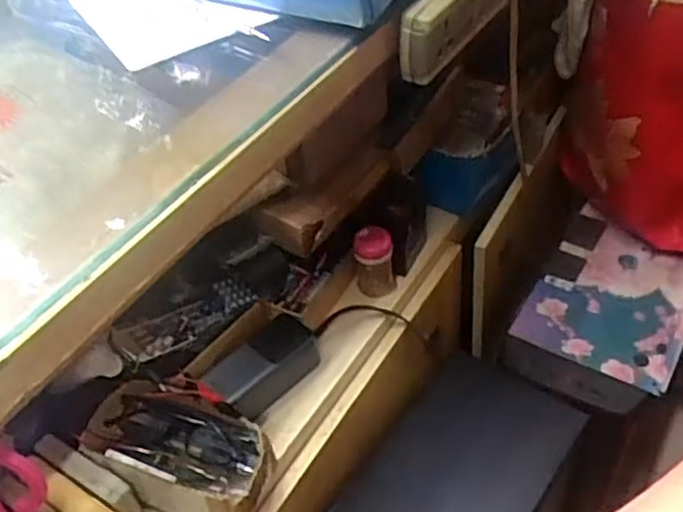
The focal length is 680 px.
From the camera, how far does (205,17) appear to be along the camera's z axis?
610 millimetres

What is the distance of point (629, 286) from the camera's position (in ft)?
3.093

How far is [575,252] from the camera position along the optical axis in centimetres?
100.3

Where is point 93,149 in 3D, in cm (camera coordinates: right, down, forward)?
(-22.6, -9.7, 62.9)

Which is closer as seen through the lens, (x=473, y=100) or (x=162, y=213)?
(x=162, y=213)

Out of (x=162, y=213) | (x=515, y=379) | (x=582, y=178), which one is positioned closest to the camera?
(x=162, y=213)

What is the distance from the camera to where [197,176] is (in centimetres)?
41.6

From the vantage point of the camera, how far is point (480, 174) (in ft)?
3.117

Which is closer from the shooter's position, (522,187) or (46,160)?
(46,160)

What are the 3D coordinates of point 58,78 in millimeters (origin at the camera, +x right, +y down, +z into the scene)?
(-283, -178, 690)

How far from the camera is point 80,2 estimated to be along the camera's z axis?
67.8 cm

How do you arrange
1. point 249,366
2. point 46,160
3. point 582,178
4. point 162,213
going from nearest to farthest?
point 162,213 < point 46,160 < point 249,366 < point 582,178

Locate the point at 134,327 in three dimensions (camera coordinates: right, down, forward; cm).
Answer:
(-20.6, 7.1, 68.4)

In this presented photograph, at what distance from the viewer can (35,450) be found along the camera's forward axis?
64.9 cm

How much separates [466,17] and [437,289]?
0.382 metres

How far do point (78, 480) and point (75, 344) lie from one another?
300 mm

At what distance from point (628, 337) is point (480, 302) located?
218 mm

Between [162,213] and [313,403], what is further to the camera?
[313,403]

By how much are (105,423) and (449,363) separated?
1.362ft

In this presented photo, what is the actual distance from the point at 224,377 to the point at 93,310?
1.051 feet

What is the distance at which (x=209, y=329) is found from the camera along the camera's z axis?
0.713 metres

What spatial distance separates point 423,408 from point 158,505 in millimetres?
347

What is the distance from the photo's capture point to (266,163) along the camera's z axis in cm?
47.5
